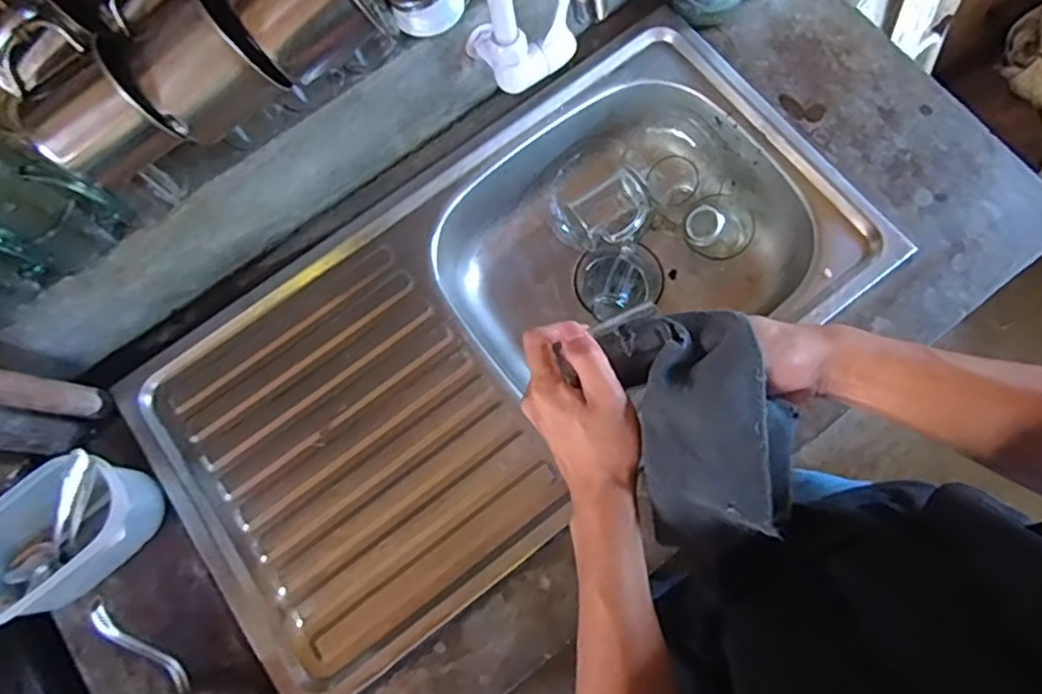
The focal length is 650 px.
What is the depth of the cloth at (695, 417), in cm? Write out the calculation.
Opposite edges: (644, 306), (719, 551)
Physical size ≈ 17.0 cm
Size in the image = √((719 − 644)² + (551 − 306)²) = 256 px
Depth = focal length × physical size ÷ size in the image = 650 × 17.0 ÷ 256 = 43.2 cm
